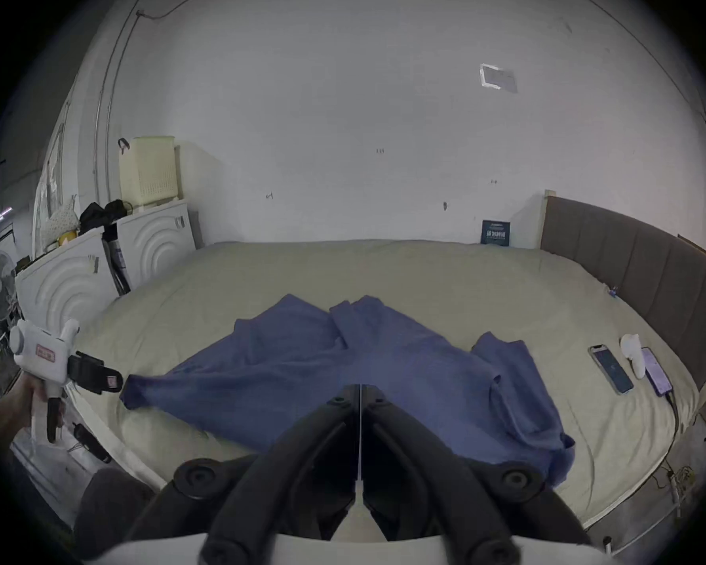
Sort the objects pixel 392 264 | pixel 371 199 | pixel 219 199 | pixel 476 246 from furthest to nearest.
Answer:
pixel 219 199 → pixel 371 199 → pixel 476 246 → pixel 392 264

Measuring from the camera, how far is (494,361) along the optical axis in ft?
1.017

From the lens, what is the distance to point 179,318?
50.1 centimetres

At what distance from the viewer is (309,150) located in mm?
1060

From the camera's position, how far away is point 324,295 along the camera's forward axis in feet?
1.926

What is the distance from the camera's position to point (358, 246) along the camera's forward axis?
3.377 feet

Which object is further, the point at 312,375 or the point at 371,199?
the point at 371,199

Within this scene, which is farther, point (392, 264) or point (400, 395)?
point (392, 264)

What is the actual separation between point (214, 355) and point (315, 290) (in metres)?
0.319

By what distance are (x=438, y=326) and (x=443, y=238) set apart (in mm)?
833

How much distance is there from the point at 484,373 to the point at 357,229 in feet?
3.379

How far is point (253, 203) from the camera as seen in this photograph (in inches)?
48.44

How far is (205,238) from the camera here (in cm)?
138.4

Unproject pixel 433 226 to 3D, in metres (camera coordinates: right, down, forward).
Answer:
(0.427, -0.303, 1.123)

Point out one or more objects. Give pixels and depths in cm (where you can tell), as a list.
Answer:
- blue short-sleeved shirt (332, 367): 33.0 cm
- grey padded headboard (641, 264)

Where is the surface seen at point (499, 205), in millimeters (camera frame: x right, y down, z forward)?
(786, -426, 1006)

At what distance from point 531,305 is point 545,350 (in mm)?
180

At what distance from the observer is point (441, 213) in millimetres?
1090
